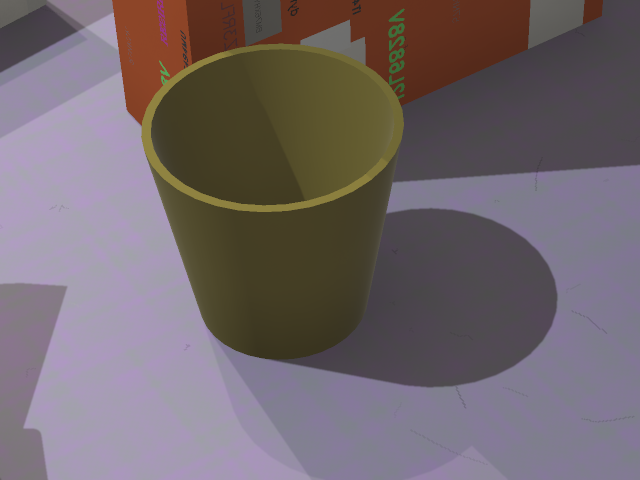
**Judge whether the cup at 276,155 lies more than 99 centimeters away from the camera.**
nope

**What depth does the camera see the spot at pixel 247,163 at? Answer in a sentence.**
I'd estimate 62.7 centimeters.

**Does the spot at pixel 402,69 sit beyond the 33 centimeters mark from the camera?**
yep

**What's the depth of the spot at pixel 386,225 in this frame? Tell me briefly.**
Around 65.5 centimeters.

